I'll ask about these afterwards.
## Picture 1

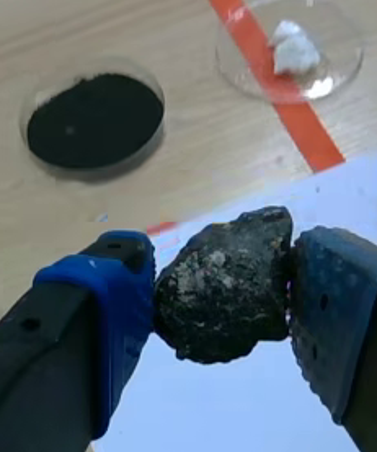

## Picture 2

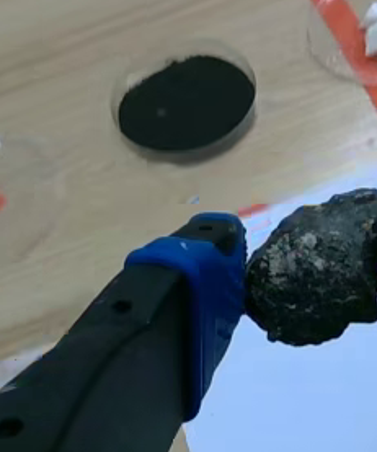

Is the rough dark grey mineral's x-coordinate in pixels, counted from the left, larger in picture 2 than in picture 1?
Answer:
Yes.
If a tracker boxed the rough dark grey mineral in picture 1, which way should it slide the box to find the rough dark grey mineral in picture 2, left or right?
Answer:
Right.
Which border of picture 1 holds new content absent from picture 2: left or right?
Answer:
Right.
